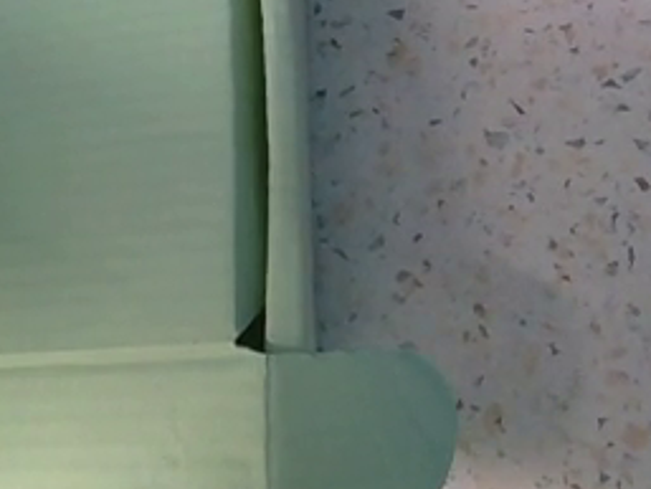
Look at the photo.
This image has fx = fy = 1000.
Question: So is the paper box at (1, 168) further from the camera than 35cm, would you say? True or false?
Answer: false

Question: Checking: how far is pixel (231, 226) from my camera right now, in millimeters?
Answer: approx. 151mm

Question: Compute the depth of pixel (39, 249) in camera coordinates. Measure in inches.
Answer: approx. 6.1in

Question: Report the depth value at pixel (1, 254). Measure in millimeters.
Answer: approx. 156mm

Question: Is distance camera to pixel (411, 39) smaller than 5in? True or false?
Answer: false

